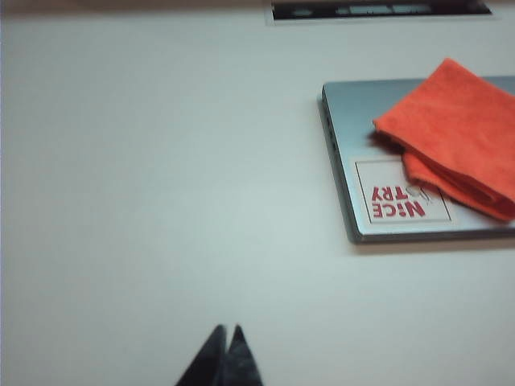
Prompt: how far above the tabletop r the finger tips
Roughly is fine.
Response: About 21 centimeters.

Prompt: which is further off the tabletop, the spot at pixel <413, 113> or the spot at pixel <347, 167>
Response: The spot at pixel <413, 113>.

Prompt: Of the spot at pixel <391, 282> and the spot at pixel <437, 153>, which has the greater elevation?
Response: The spot at pixel <437, 153>.

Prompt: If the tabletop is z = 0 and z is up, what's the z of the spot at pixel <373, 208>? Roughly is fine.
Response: About 2 centimeters.

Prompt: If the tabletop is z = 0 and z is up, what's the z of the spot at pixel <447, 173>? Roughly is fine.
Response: About 3 centimeters.

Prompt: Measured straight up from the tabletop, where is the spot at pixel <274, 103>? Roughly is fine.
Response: About 0 centimeters.

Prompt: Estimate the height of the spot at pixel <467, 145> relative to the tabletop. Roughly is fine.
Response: About 4 centimeters.

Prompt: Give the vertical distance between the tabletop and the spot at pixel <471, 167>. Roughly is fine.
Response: About 4 centimeters.

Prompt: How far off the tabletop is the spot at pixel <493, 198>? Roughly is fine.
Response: About 4 centimeters.

